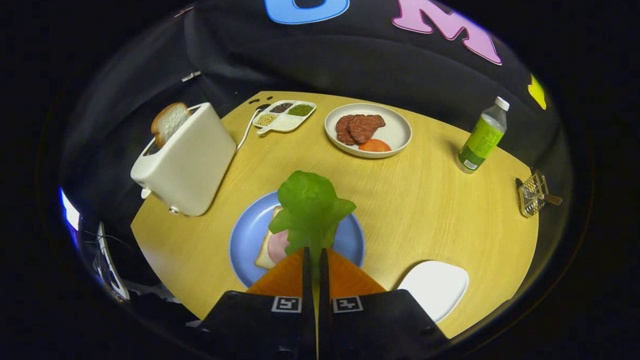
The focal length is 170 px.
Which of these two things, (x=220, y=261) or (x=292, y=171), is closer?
(x=220, y=261)

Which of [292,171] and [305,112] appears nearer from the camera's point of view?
[292,171]

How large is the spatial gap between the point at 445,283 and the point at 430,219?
0.438ft

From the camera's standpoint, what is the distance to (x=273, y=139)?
0.409 metres

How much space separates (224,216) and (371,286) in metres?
0.300

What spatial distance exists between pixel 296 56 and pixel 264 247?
0.655 m

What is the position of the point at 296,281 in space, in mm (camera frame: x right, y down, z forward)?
(-14, 70, 87)

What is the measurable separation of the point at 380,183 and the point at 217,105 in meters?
0.930

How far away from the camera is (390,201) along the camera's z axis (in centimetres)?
28.1

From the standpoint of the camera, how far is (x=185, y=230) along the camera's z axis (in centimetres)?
27.6

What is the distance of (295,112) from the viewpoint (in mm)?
451

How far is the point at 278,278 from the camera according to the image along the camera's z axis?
3.54 inches

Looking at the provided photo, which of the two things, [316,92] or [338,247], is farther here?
[316,92]

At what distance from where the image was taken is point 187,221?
0.289m

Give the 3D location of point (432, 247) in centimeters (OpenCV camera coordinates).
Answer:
(18.3, 12.5, 22.0)

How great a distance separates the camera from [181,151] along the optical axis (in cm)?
21.5

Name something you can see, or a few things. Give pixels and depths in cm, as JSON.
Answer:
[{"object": "round blue plate", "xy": [247, 239], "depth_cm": 24.3}, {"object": "round wooden table", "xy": [430, 197], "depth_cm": 27.3}, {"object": "empty white tray", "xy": [436, 288], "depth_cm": 16.7}, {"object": "floppy green lettuce leaf", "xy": [310, 211], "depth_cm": 15.6}, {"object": "white boxy toaster", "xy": [187, 160], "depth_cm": 23.2}]

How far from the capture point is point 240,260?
0.700 feet
